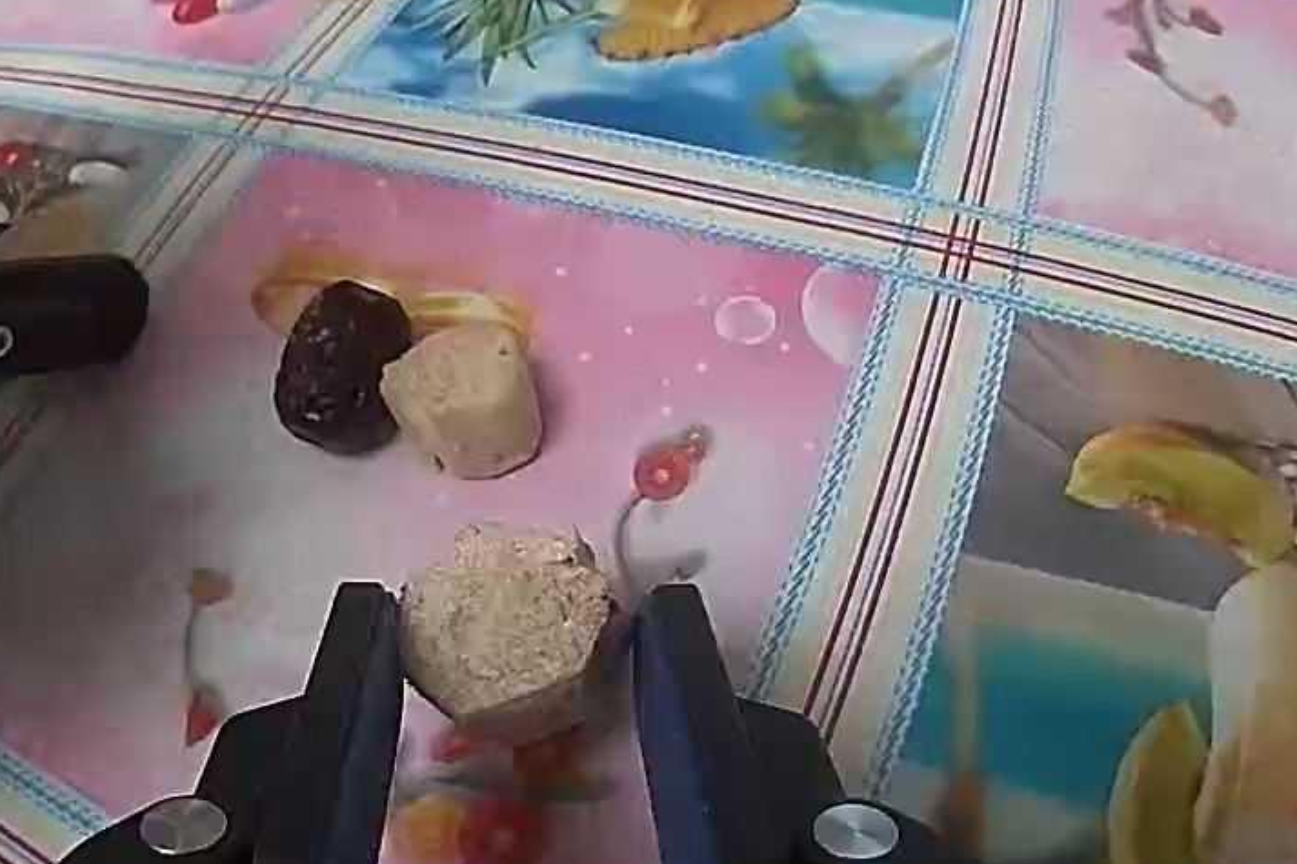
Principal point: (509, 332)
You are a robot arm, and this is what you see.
Where in 3D space is the smaller beige chunk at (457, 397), relative to the camera? Use the camera axes x right, y down, z forward and give the answer in centimetres.
[-0.7, 1.0, 16.0]
